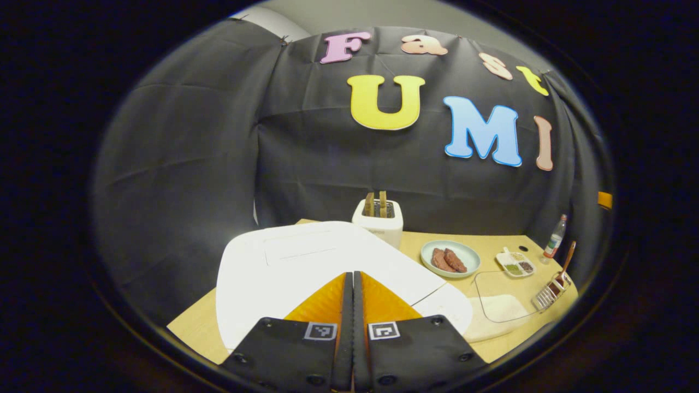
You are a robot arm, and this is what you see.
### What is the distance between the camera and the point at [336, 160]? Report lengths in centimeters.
About 75.7 centimeters

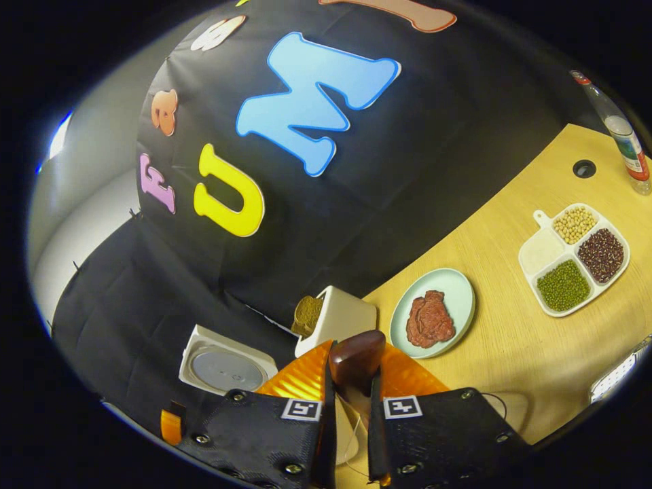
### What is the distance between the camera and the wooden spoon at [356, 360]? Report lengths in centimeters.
About 8.8 centimeters

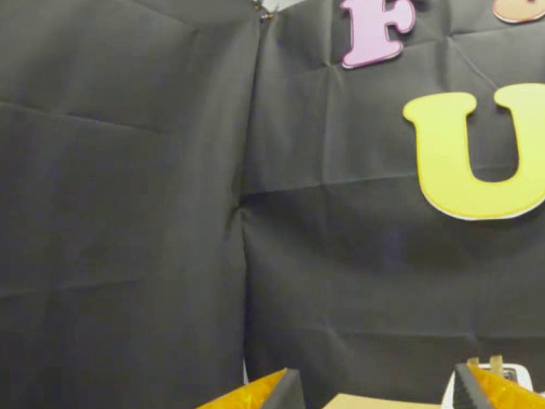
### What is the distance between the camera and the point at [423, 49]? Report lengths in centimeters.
About 75.0 centimeters

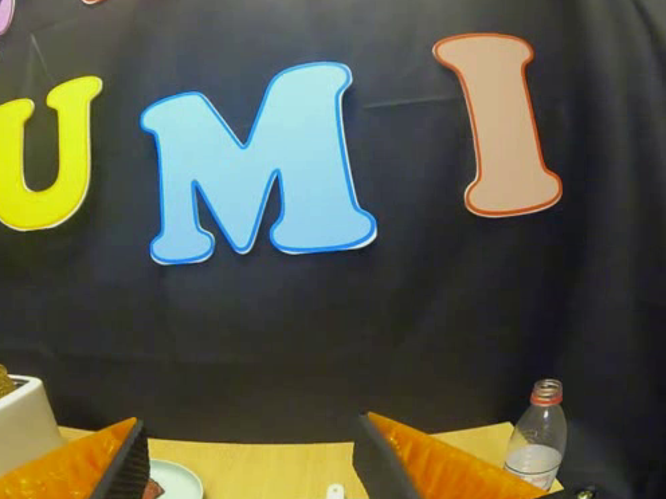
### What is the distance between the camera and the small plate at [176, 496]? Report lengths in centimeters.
About 46.2 centimeters

